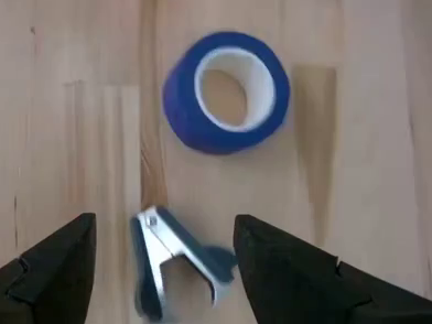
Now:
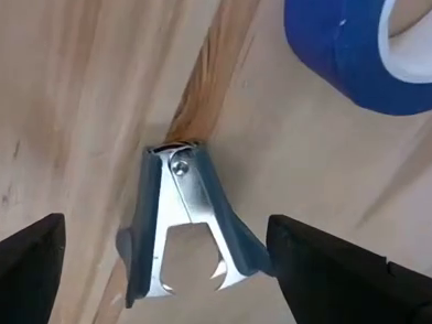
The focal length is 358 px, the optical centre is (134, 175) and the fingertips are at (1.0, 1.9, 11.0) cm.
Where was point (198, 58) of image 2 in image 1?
[141, 163]
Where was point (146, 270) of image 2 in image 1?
[153, 297]
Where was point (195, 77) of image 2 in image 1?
[143, 173]
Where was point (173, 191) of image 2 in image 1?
[154, 238]
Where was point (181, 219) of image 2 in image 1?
[166, 257]
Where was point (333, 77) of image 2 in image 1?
[208, 147]
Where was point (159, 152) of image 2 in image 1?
[136, 215]
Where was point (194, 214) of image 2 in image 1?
[173, 250]
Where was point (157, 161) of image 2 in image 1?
[136, 221]
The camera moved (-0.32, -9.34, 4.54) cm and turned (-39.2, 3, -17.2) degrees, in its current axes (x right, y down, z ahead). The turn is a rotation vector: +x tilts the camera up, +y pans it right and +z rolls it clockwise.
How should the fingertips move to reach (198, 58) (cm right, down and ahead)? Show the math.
Same point in image 1: (141, 163)
Lens distortion: small
Corrected for the turn = (141, 163) rotated by (39.2, -3, 17.2) degrees = (171, -132)
Shift in y = -132 - 58 = -190 px
Pixels from centre = -132 - 175 = -307 px
Depth = (focal length * move down - pixels from centre * move ahead) / shift = (358 * (-9.34) - (-307) * 4.54) / (-190) = (-3343.72 - (-1393.78)) / (-190) = -1949.94 / (-190) = 10.3 cm
Right of the camera = (x - centre x) * depth / focal length = (198 - 134) * 10.3 / 358 = 1.8 cm
Down from the camera = (y - centre y) * depth / focal length = (58 - 175) * 10.3 / 358 = -3.4 cm
Offset = (right, down, depth) - fingertips = (1.8, -3.4, 10.3) - (1.0, 1.9, 11.0) = (0.8, -5.3, -0.7) cm
Between the fingers? no
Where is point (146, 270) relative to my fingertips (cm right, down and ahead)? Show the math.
Same point in image 1: (153, 297)
Lens distortion: small
Corrected for the turn = (153, 297) rotated by (39.2, -3, 17.2) degrees = (135, 43)
Shift in y = 43 - 270 = -227 px
Pixels from centre = 43 - 175 = -132 px
Depth = (focal length * move down - pixels from centre * move ahead) / shift = (358 * (-9.34) - (-132) * 4.54) / (-227) = (-3343.72 - (-599.28)) / (-227) = -2744.44 / (-227) = 12.1 cm
Right of the camera = (x - centre x) * depth / focal length = (146 - 134) * 12.1 / 358 = 0.4 cm
Down from the camera = (y - centre y) * depth / focal length = (270 - 175) * 12.1 / 358 = 3.2 cm
Offset = (right, down, depth) - fingertips = (0.4, 3.2, 12.1) - (1.0, 1.9, 11.0) = (-0.6, 1.3, 1.1) cm
Between the fingers? maybe
